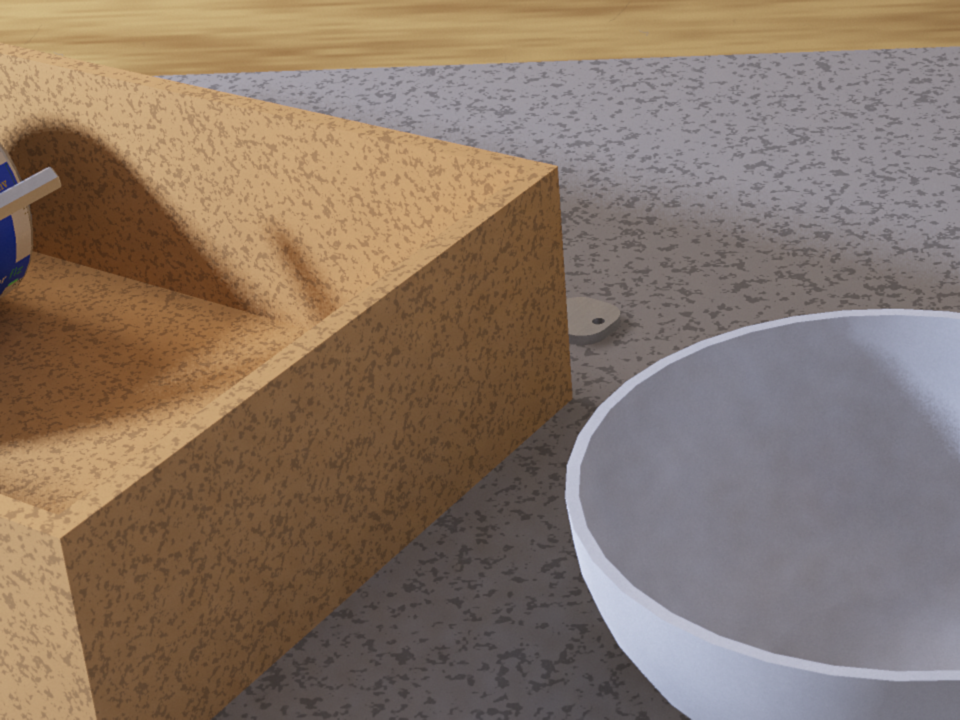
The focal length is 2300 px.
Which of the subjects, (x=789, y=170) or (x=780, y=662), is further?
(x=789, y=170)

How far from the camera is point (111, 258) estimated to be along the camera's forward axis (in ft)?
2.456

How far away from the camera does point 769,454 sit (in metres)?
0.583

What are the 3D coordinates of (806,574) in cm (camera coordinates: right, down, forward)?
(8.2, 5.4, 57.6)

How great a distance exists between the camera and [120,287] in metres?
0.743

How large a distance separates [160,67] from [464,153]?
53.9 centimetres

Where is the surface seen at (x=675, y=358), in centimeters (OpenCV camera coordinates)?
(4.8, 0.0, 56.6)

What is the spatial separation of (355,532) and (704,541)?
0.090m

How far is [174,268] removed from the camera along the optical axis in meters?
0.733

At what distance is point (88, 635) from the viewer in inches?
20.02

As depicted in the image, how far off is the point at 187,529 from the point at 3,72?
259 millimetres

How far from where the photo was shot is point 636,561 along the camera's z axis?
551 millimetres

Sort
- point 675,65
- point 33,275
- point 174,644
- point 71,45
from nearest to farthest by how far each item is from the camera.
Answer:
point 174,644
point 33,275
point 675,65
point 71,45

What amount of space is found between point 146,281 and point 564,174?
0.152 meters

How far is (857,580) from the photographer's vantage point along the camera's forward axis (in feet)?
1.885

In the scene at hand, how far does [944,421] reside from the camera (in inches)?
22.88

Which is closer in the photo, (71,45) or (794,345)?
(794,345)

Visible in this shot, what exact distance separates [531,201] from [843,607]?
0.140 meters

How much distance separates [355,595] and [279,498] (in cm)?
4.8

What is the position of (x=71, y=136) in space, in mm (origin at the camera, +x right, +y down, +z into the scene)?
(-130, -71, 732)

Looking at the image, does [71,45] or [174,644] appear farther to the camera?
[71,45]

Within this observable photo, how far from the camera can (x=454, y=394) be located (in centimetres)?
61.4

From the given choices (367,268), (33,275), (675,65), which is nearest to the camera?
(367,268)
